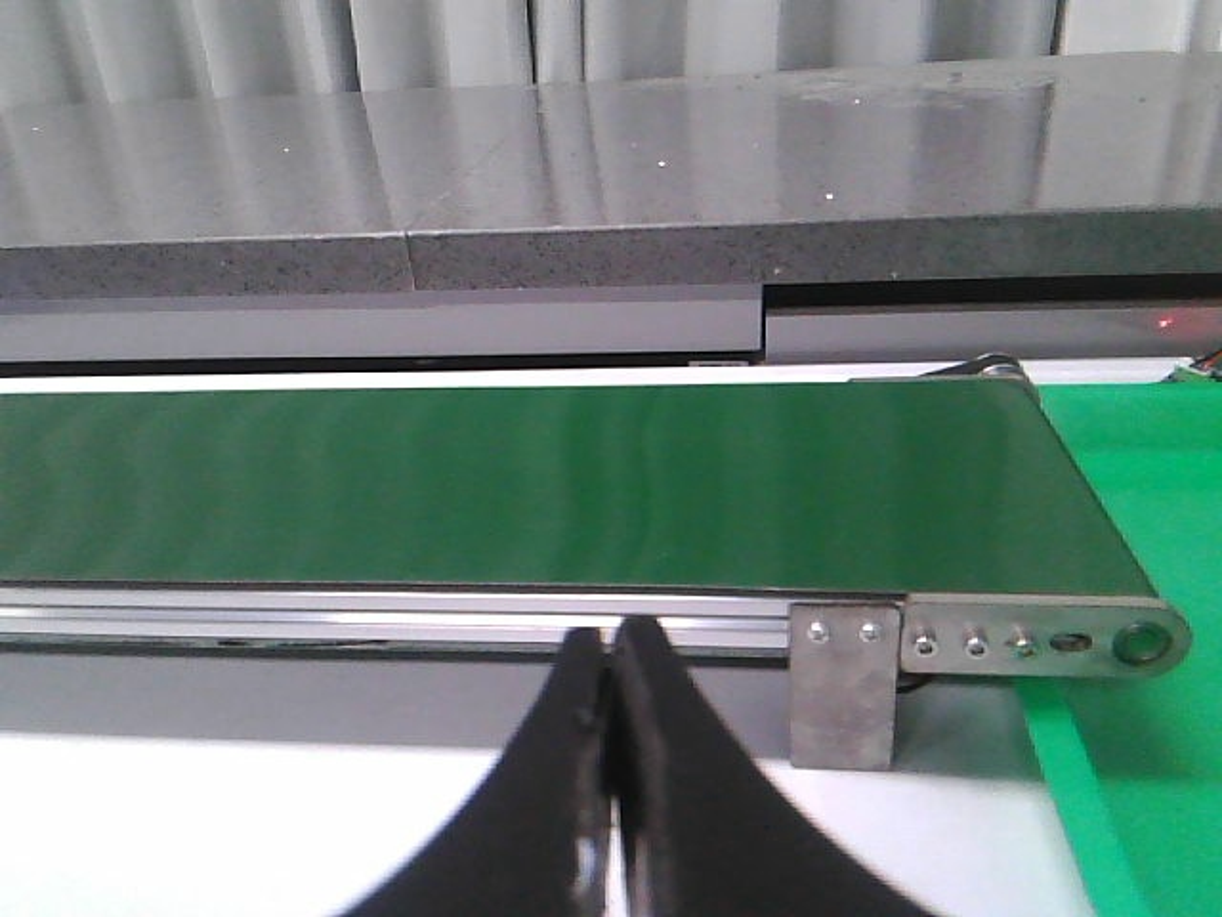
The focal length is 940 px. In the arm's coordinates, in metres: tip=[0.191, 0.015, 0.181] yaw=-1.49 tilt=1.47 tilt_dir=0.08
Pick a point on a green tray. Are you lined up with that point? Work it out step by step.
Green tray: at (1146, 480)
Where the gripper would land, going straight down: below the image
Error right in the image ≈ 0.250 m
Error up in the image ≈ 0.315 m
Image right, in the arm's axes = (cos(yaw), sin(yaw)) = (cos(-1.49), sin(-1.49)) = (0.081, -0.997)
Image up, in the arm's axes = (-sin(yaw), cos(yaw)) = (0.997, 0.081)
Move = error right * image right + error up * image up = 0.250 * (0.081, -0.997) + 0.315 * (0.997, 0.081) = (0.334, -0.224) m
Target = tip + move = (0.191, 0.015) + (0.334, -0.224) = (0.525, -0.209) m
Distance to move = sqrt(0.334^2 + (-0.224)^2) = 0.402 m
Lined up (within 0.02 m)? 0.402 >= 0.02, so no
